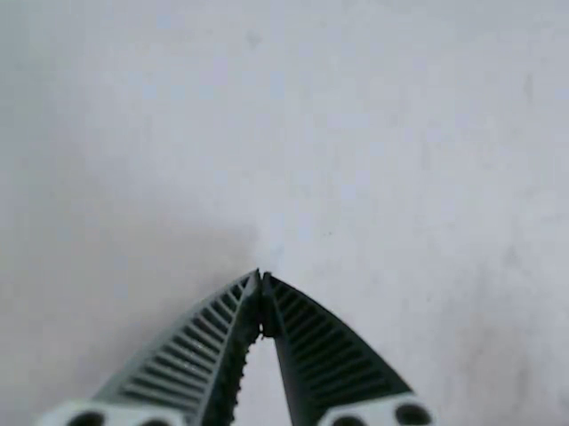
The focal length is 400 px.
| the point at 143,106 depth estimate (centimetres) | 15.5 |
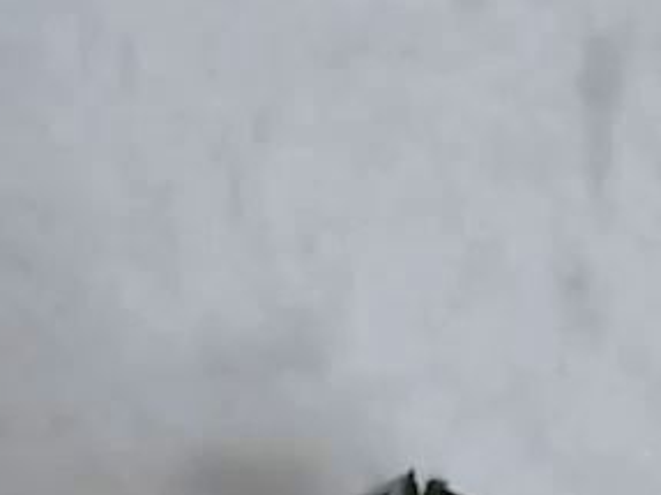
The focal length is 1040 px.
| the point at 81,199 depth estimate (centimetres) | 14.5 |
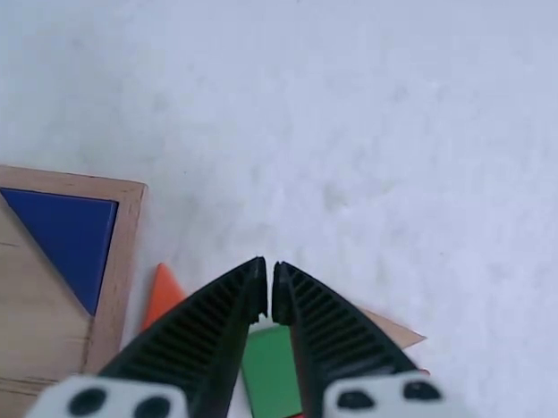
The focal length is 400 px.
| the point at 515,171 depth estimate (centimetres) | 19.4 |
